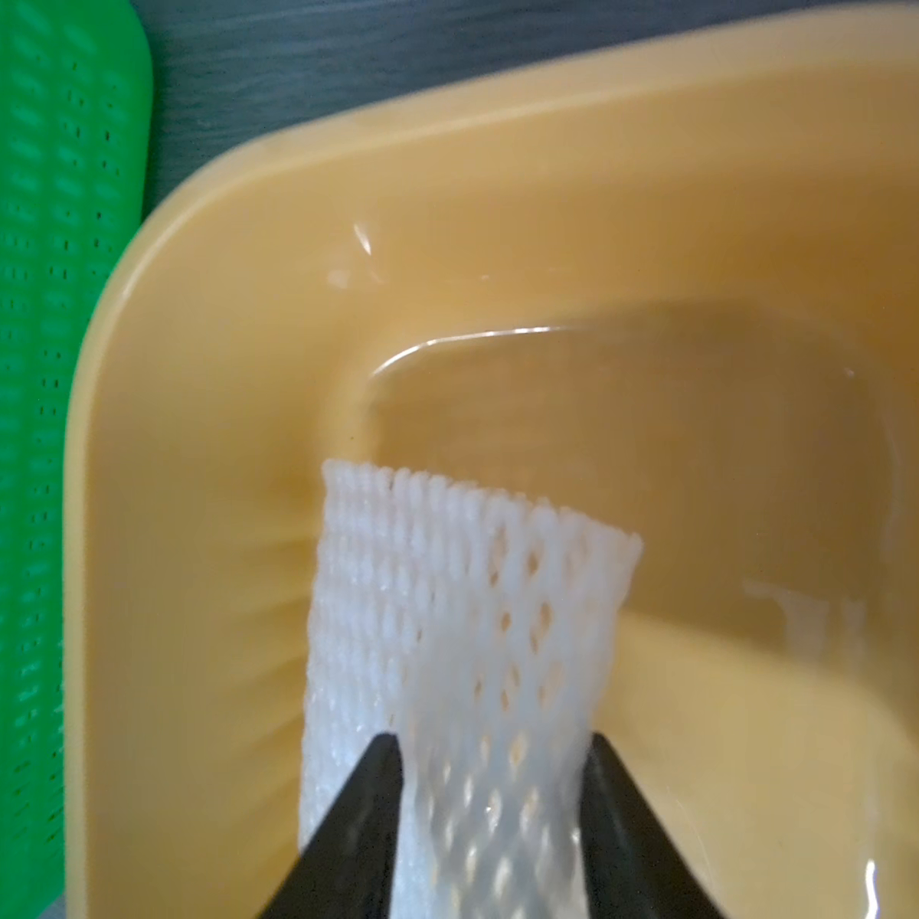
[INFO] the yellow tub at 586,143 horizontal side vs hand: Right
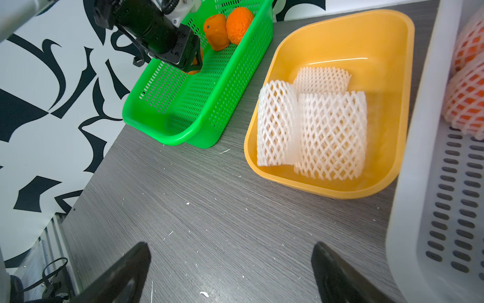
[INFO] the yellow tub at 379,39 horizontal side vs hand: Right
